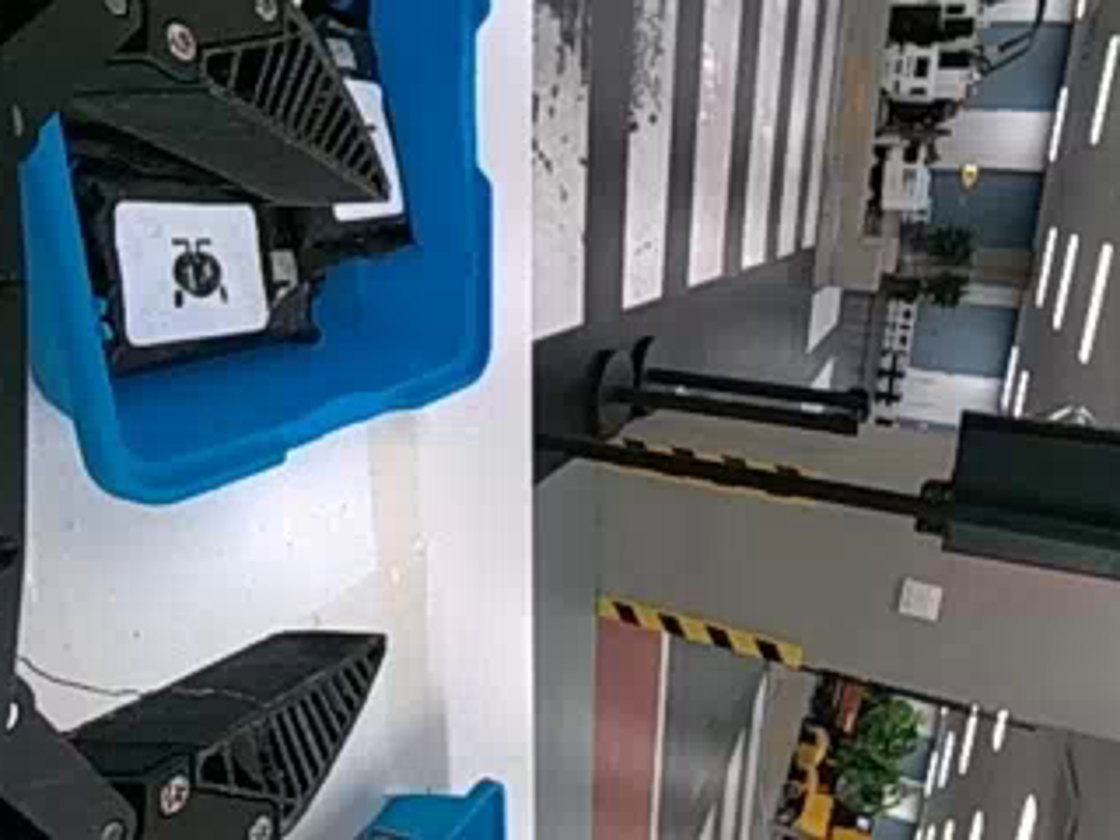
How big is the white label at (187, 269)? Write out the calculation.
True span ≈ 6.1 cm
Edges: (122, 276), (262, 263)
Apparent span = √((262 − 122)² + (276 − 263)²) = 141 px
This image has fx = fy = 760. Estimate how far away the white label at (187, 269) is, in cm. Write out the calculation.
Distance from the camera = focal length × true span / apparent span = 760 × 6.1 / 141 = 32.9 cm
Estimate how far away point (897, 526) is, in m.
2.464
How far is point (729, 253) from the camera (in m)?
4.012
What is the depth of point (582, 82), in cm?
222.5
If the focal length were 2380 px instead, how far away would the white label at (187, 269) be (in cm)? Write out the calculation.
Distance from the camera = focal length × true span / apparent span = 2380 × 6.1 / 141 = 103.0 cm
